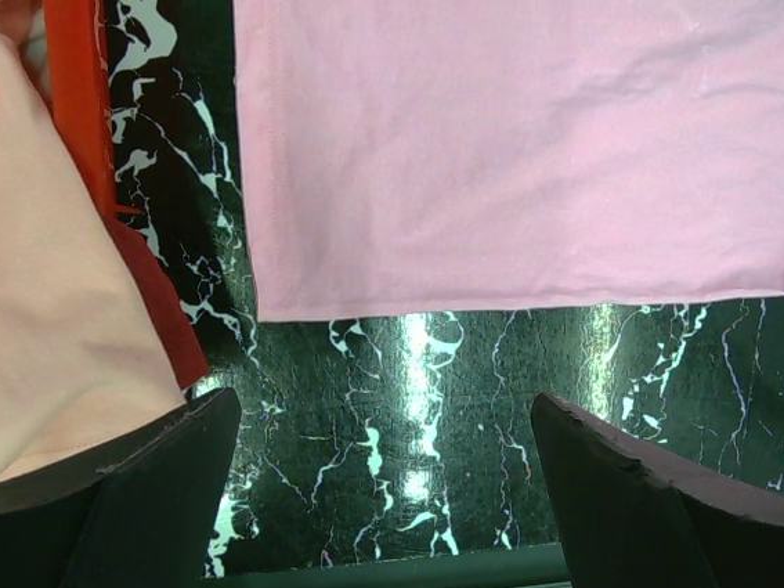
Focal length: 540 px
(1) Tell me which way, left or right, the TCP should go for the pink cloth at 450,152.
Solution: Right
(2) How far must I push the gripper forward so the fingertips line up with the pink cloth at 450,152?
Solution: 17.4 cm
